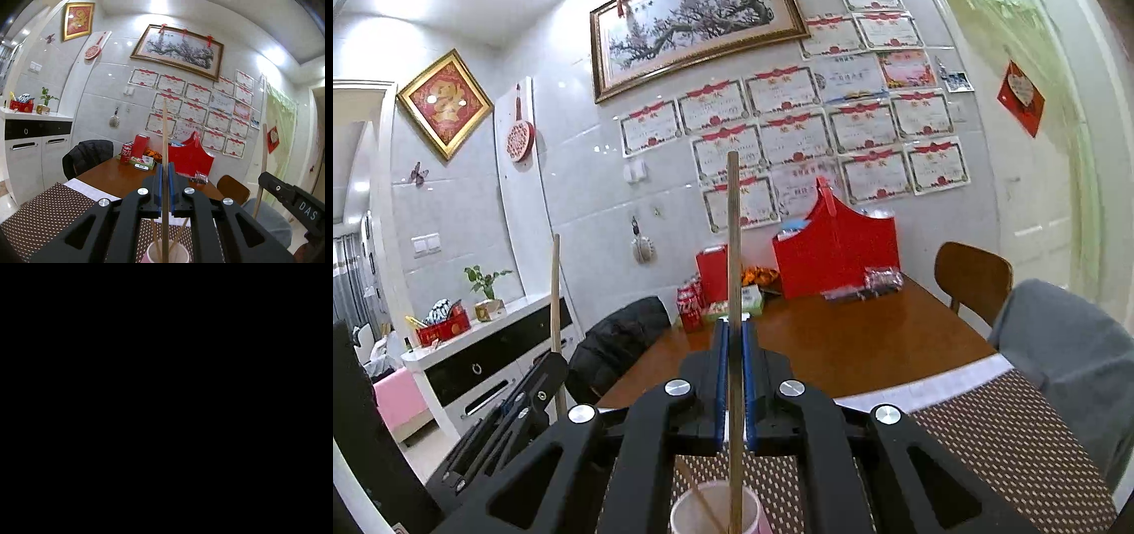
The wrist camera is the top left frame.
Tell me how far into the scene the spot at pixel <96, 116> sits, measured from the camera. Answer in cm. 115.6 cm
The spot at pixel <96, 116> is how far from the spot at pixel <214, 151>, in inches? 49.8 in
